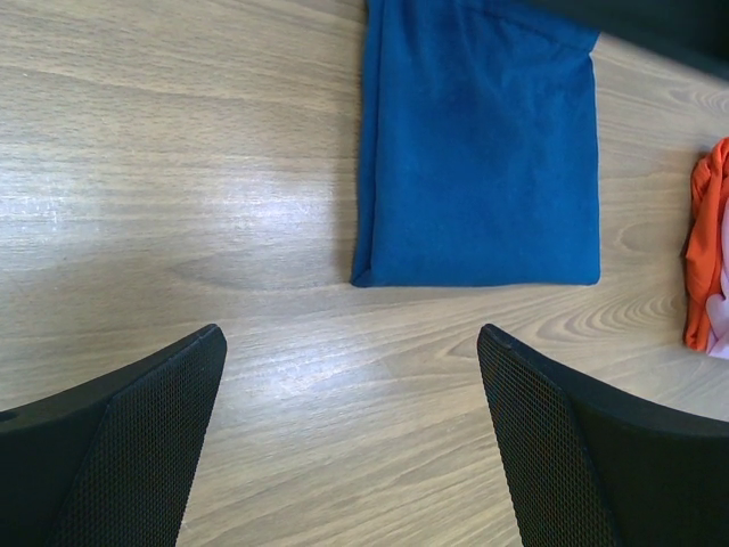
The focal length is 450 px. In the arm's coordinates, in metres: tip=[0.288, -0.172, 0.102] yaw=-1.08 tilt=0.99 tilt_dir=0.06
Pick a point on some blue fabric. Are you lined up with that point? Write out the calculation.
Blue fabric: pixel (476, 196)
Going straight down, the gripper lands at: (260, 315)
Gap right in the picture ~ 0.131 m
Gap up in the picture ~ 0.068 m
Picture right, in the arm's axes = (cos(yaw), sin(yaw)) = (cos(-1.08), sin(-1.08)) = (0.471, -0.882)
Picture up, in the arm's axes = (-sin(yaw), cos(yaw)) = (0.882, 0.471)
Move = gap right * picture right + gap up * picture up = 0.131 * (0.471, -0.882) + 0.068 * (0.882, 0.471) = (0.122, -0.084) m
Goal = tip + move = (0.288, -0.172) + (0.122, -0.084) = (0.410, -0.256) m
Length of the move = sqrt(0.122**2 + (-0.084)**2) = 0.148 m
Lined up (within 0.02 m)? 0.148 >= 0.02, so no
